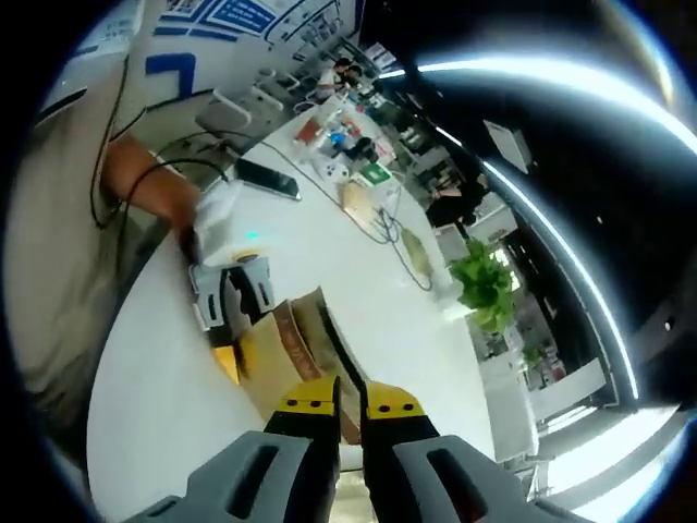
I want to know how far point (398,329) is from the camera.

It's about 54.9 centimeters away.

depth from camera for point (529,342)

It's roughly 431.1 centimeters from the lens.

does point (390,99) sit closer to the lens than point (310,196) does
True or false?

False

